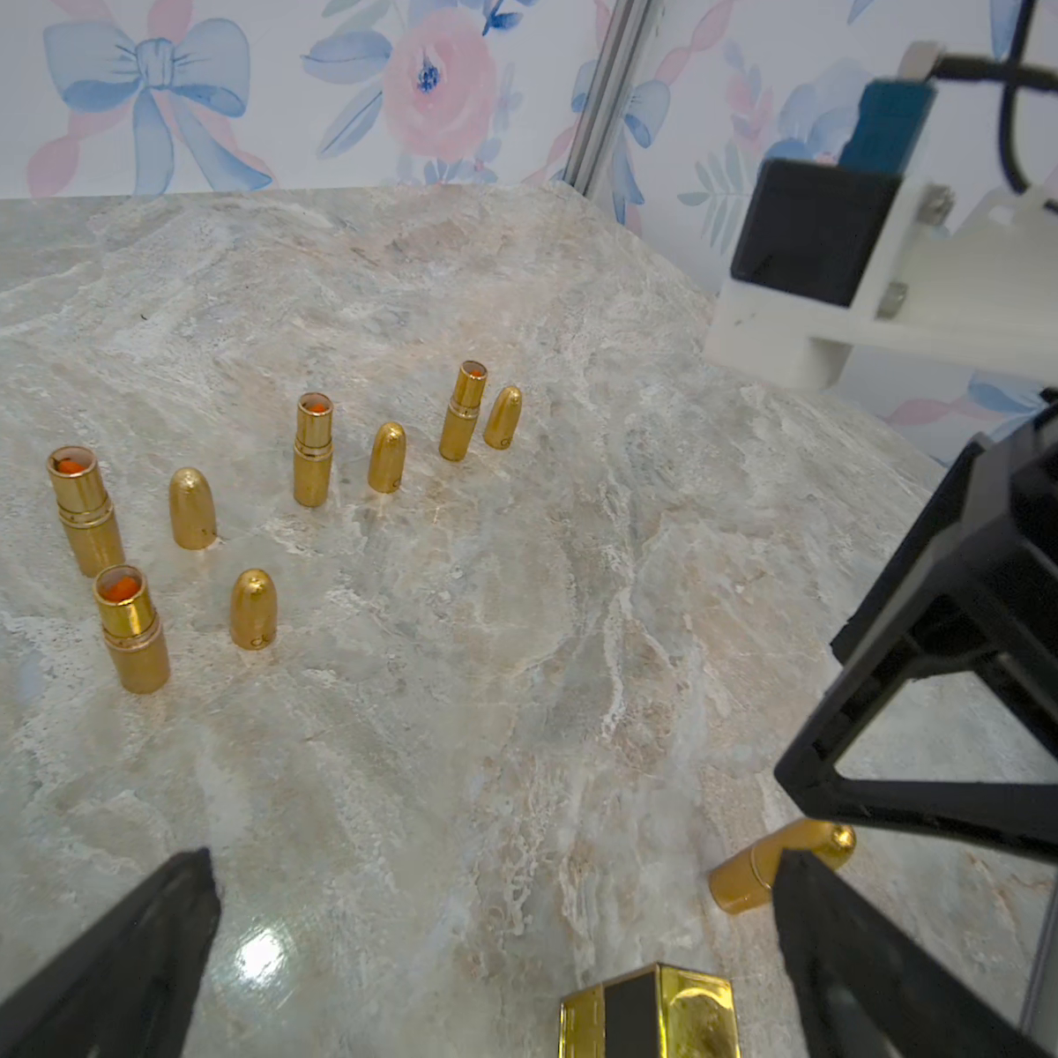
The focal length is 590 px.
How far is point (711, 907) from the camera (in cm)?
25.0
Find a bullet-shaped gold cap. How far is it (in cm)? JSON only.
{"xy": [187, 490], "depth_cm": 26.7}
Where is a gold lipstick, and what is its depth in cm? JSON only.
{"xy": [469, 383], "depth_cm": 34.5}
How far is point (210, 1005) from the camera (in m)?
0.19
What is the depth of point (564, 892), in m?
0.24
